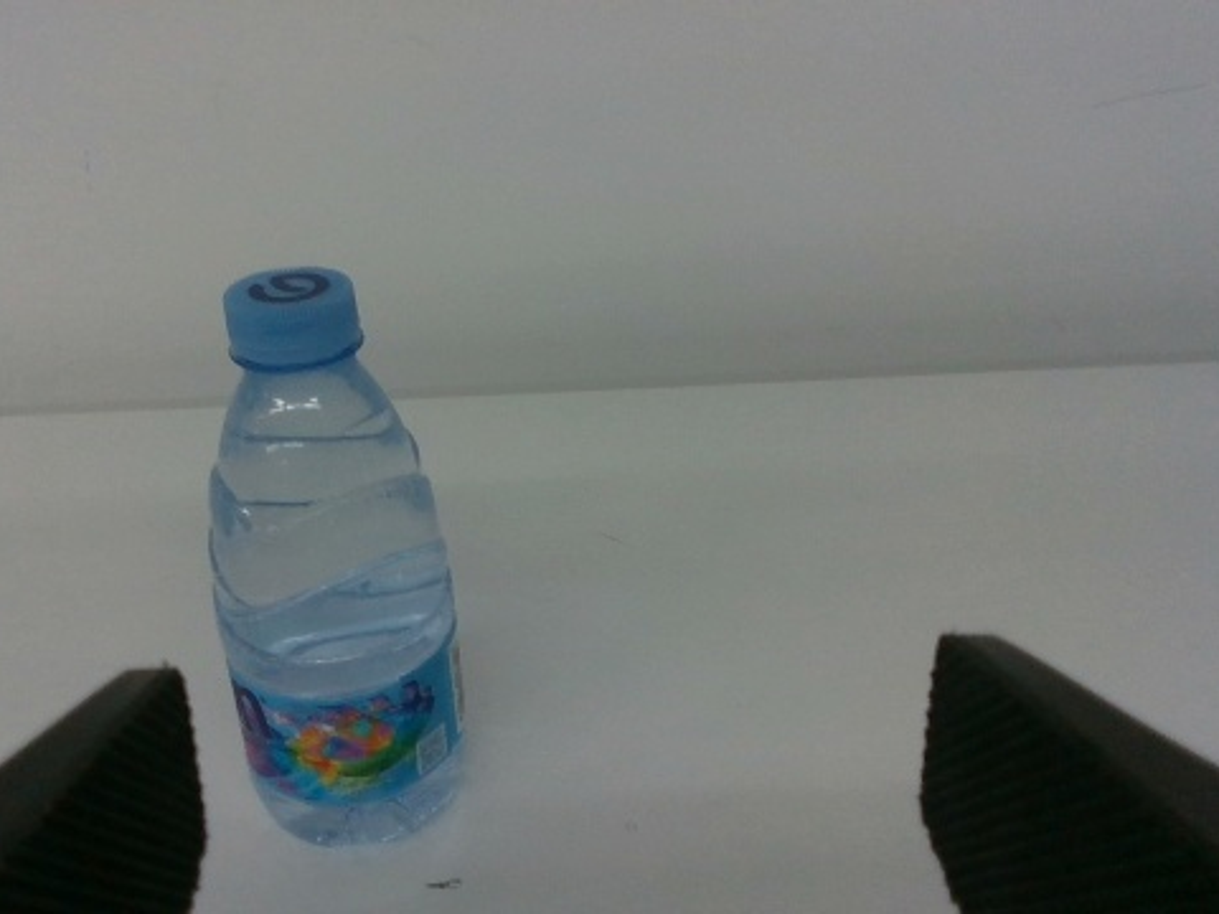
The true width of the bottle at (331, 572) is 5.9 centimetres.
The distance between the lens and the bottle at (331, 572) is 28.9 centimetres.
